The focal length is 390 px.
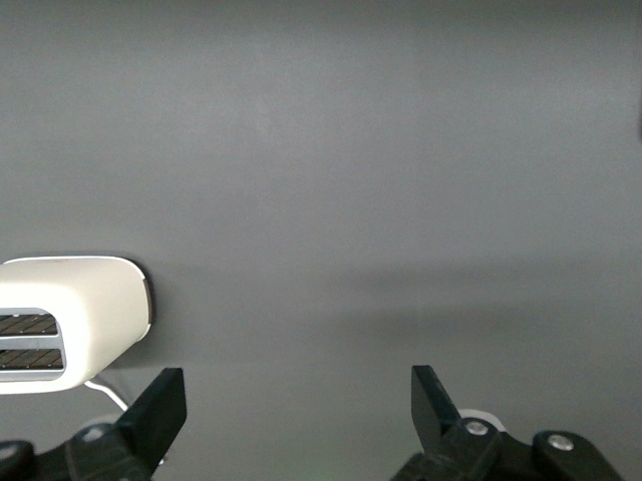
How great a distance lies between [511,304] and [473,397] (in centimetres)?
15.9

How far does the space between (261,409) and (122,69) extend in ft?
1.77

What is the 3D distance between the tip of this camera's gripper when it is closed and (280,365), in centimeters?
45.9

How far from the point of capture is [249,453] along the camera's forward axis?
2.075ft

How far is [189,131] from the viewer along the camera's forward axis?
0.54 metres

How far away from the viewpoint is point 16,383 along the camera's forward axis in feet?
1.46

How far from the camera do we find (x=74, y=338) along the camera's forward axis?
428 millimetres

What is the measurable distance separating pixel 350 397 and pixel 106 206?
0.47 meters

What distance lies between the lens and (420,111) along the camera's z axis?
530mm

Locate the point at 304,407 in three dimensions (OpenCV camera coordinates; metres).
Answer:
(-0.031, 0.258, 0.614)

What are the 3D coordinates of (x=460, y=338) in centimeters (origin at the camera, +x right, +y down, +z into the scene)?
(20.7, 14.2, 58.7)

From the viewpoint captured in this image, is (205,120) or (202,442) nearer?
(205,120)

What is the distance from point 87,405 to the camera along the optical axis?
2.047ft

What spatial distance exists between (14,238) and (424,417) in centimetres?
66.8

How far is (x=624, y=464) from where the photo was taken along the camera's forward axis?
24.38 inches

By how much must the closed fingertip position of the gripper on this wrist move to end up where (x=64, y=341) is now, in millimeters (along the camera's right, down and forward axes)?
(-278, 45, 264)

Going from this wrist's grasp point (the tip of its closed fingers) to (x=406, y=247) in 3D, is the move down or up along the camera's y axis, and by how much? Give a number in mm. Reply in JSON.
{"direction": "up", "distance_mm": 59}

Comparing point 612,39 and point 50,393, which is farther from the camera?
point 50,393

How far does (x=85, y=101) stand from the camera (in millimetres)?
537

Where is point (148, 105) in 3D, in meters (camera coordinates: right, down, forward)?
(-0.243, -0.193, 0.536)

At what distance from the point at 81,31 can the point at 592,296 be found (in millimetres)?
813

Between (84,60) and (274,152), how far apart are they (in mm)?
287

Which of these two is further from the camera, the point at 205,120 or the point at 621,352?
the point at 621,352

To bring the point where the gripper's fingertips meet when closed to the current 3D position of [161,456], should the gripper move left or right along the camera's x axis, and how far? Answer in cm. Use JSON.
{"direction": "left", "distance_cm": 4.4}

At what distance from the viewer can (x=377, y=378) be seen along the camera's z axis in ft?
1.98
